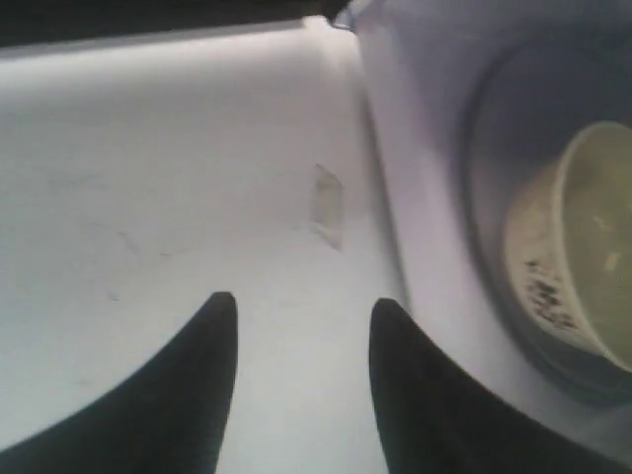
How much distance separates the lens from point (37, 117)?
237 mm

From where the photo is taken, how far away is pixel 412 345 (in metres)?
0.103

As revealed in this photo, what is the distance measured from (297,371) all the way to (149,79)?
176mm

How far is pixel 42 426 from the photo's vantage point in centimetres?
19.3

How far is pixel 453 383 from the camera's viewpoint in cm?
9.1

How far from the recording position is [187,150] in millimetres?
266

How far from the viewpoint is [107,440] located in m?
0.065

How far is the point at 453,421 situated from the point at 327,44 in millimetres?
290

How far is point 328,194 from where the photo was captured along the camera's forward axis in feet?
0.984

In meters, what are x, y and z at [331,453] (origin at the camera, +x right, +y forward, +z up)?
(0.008, 0.242, -0.116)

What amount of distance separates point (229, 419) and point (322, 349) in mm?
60

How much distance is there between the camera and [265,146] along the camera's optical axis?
0.289m

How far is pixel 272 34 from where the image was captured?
1.040 feet

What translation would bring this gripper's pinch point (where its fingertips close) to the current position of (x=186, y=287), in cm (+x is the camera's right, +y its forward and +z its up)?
(-6.5, 11.9, 0.0)

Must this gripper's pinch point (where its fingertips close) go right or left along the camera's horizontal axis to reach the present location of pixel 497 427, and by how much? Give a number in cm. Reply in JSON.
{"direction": "right", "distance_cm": 2.5}

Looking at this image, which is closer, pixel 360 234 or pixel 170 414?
pixel 170 414

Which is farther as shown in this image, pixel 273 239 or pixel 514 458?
pixel 273 239

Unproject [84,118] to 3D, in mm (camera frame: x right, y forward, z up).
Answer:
(-116, 247, 50)

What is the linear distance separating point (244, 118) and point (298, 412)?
0.165 meters

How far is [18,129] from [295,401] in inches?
7.34

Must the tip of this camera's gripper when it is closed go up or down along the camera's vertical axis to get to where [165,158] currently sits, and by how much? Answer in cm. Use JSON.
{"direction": "up", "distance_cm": 6.6}

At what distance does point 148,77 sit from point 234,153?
0.061 m

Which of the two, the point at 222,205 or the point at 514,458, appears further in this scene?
the point at 222,205

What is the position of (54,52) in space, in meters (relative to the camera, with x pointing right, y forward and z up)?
(-0.132, 0.249, 0.084)

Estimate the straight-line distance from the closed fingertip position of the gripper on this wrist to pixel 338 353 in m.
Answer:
0.149
